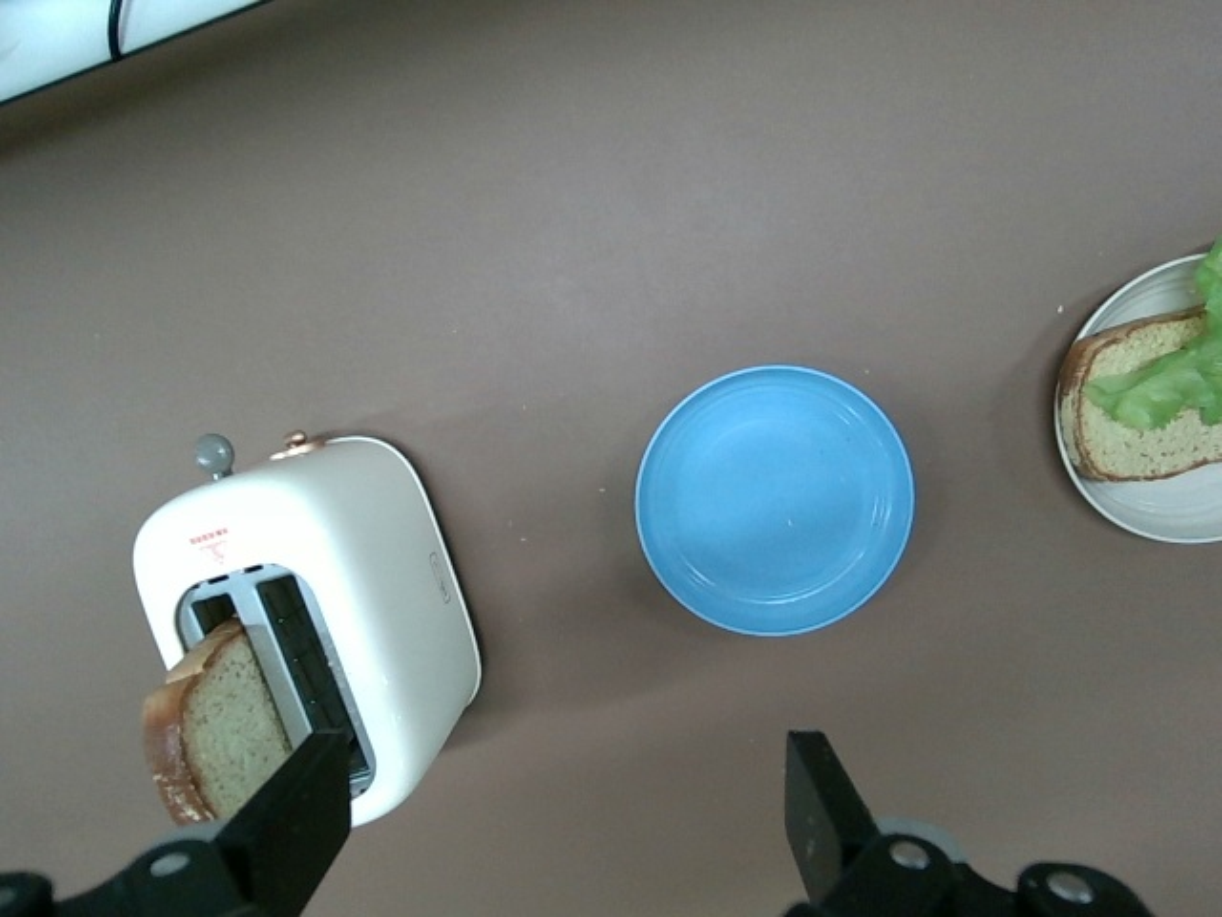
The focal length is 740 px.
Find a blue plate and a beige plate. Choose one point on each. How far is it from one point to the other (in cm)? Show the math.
Blue plate: at (774, 497), depth: about 54.8 cm
Beige plate: at (1169, 505), depth: about 52.7 cm
Difference in the image plane: about 28.1 cm
Depth difference = 54.8 - 52.7 = 2.1 cm
Total distance = sqrt(difference in the image plane^2 + depth difference^2) = sqrt(28.1^2 + 2.1^2) = 28.2 cm
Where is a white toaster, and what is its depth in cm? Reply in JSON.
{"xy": [384, 554], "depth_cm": 46.5}
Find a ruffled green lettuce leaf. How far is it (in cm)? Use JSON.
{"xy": [1179, 379], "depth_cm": 48.2}
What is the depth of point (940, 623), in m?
0.562
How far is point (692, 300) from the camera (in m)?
0.536
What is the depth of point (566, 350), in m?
0.548
